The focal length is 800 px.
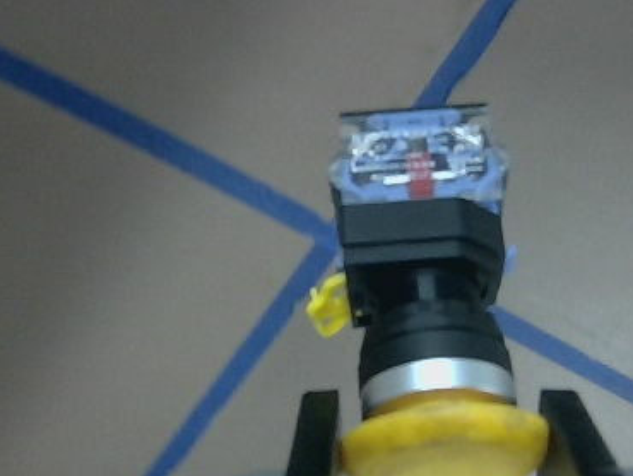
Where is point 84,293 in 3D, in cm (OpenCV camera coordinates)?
(-8.0, 1.9, 28.5)

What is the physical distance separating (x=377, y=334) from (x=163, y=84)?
13.6 cm

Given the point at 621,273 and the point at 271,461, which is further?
the point at 271,461

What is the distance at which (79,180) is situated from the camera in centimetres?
26.6

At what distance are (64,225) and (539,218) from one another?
16.6 cm

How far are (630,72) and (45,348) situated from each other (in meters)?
0.227

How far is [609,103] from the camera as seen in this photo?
0.273 metres

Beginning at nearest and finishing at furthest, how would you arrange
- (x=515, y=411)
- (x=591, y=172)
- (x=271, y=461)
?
(x=515, y=411) < (x=591, y=172) < (x=271, y=461)

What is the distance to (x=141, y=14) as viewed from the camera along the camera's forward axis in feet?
0.803

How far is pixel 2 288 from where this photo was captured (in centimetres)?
28.1

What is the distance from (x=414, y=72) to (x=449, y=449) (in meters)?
0.156

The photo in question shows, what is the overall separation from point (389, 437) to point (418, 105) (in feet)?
0.506

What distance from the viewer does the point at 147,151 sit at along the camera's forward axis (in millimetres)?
264

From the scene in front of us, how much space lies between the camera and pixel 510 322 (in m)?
0.311

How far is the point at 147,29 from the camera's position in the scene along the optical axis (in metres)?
0.247

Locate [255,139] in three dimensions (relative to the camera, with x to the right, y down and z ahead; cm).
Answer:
(-2.0, -3.2, 26.6)

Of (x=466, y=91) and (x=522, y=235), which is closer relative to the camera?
(x=466, y=91)

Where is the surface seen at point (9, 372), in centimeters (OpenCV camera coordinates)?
(-10.9, 4.8, 29.6)

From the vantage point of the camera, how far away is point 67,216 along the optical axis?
0.271 m

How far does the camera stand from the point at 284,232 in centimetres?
28.2

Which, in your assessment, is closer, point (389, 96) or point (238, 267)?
point (389, 96)

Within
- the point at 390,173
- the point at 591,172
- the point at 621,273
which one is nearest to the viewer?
the point at 390,173

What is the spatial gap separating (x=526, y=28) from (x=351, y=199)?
132 mm
